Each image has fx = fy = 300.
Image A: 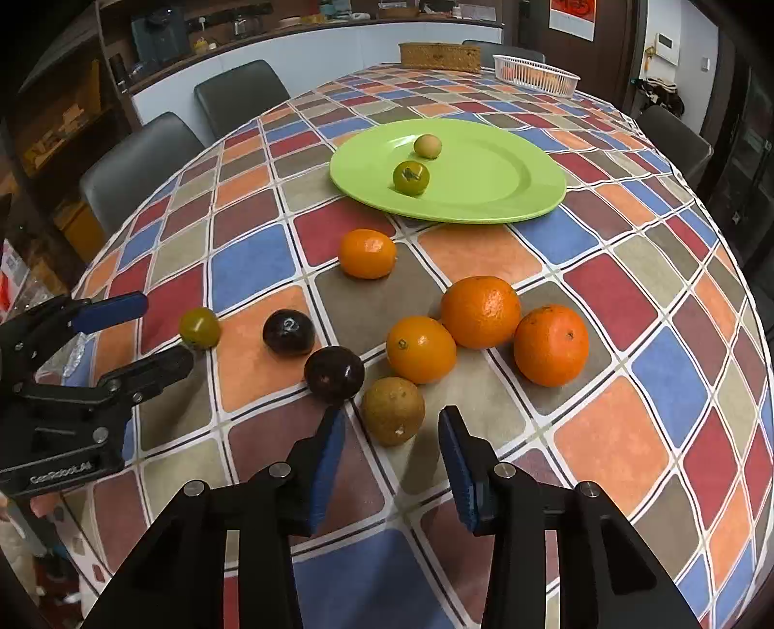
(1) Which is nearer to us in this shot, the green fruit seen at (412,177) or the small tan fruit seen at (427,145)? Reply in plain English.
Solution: Pretty sure it's the green fruit.
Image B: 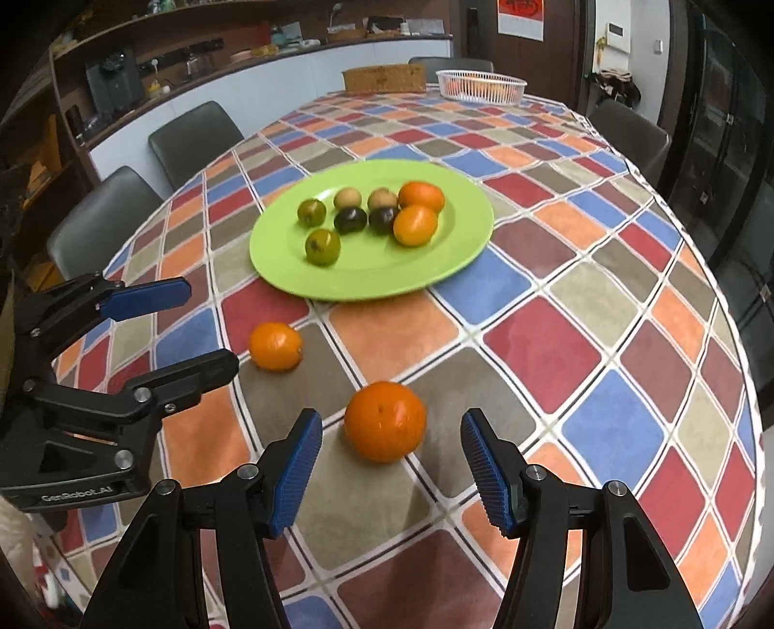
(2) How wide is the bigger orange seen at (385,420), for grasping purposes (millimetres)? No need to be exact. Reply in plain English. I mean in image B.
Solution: Probably around 40 mm.
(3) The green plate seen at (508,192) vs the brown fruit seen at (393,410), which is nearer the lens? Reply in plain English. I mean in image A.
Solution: Looks like the brown fruit.
